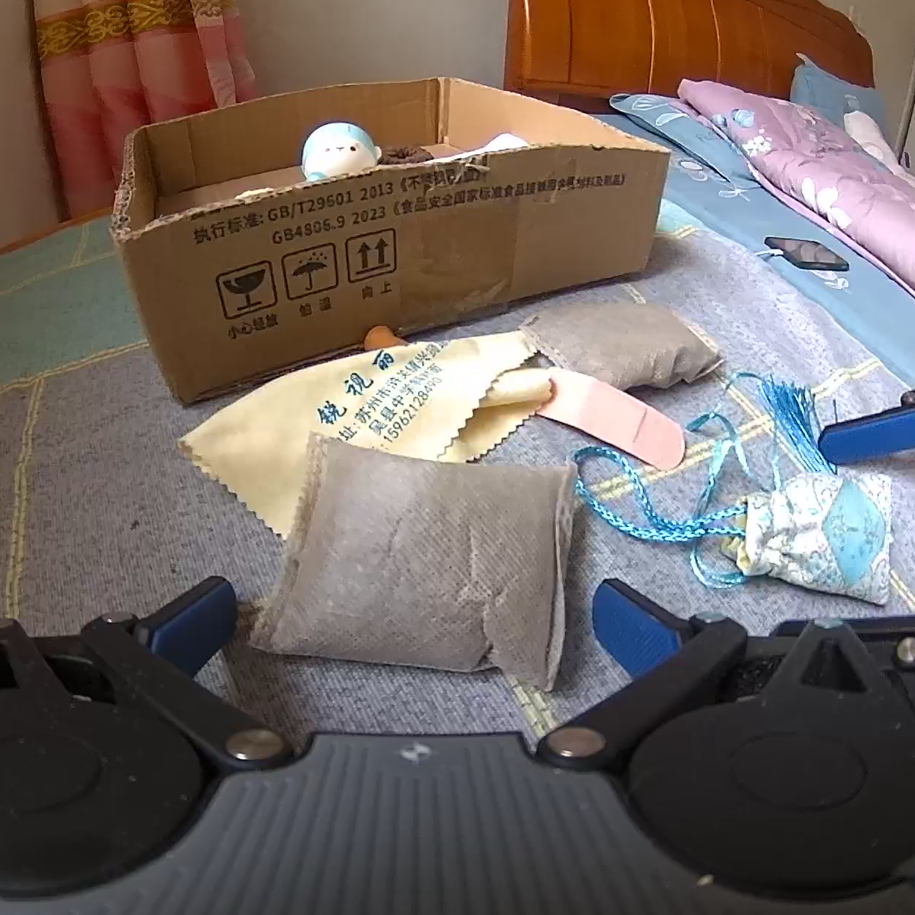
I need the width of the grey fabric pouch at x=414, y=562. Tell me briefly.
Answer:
The grey fabric pouch at x=414, y=562: about 74 mm.
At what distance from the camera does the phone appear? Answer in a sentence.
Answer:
The phone sits about 582 mm away.
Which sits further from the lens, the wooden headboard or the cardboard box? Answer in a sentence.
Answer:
The wooden headboard is more distant.
